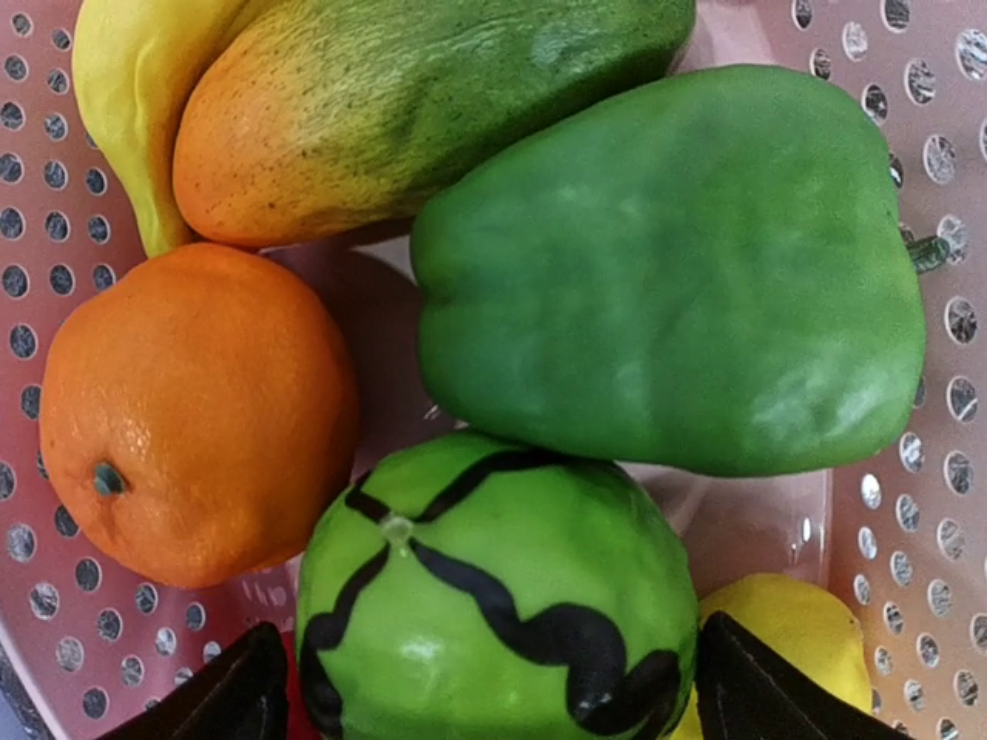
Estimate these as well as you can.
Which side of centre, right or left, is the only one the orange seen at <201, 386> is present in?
Left

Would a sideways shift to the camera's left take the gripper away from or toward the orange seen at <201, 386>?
Toward

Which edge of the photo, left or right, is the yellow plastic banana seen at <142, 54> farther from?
Right

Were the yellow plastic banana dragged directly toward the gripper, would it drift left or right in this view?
Right

